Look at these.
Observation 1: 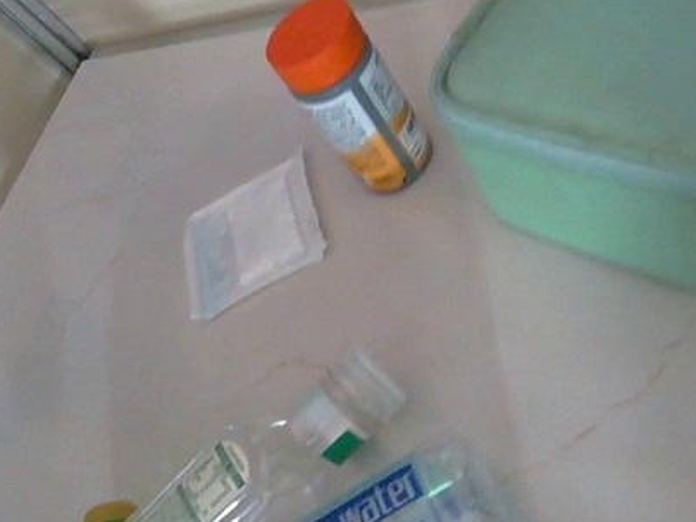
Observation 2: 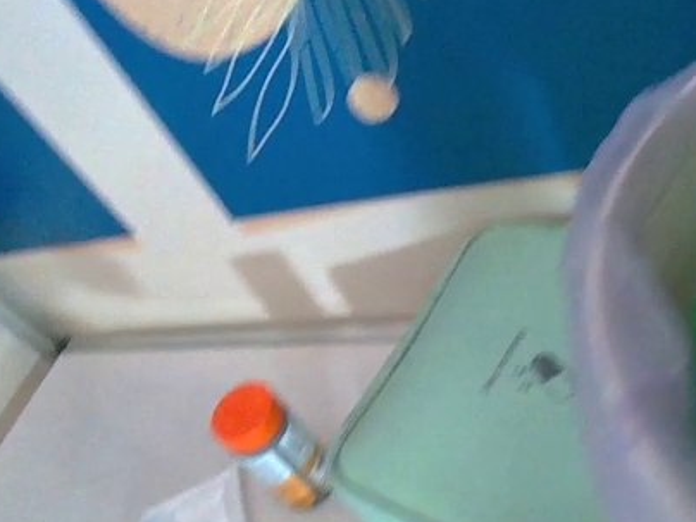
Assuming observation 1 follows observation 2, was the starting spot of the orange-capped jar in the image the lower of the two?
yes
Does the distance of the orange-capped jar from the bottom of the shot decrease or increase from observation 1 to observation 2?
decrease
